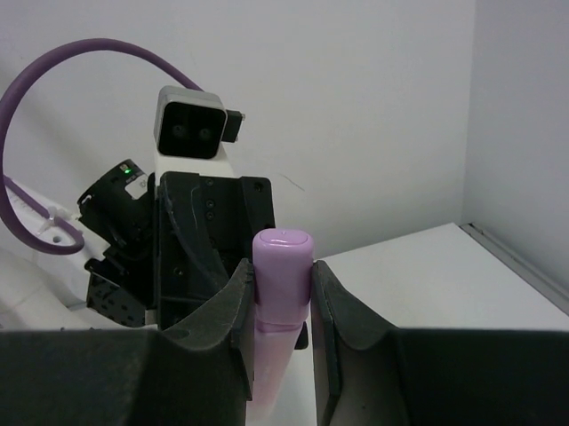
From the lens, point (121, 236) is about 28.1 cm away.
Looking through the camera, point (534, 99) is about 62.3 cm away.
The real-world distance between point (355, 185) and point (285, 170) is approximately 17.6 cm.
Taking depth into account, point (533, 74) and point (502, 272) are 36.4 cm apart.
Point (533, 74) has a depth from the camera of 61.3 cm.
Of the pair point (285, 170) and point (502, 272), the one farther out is point (285, 170).
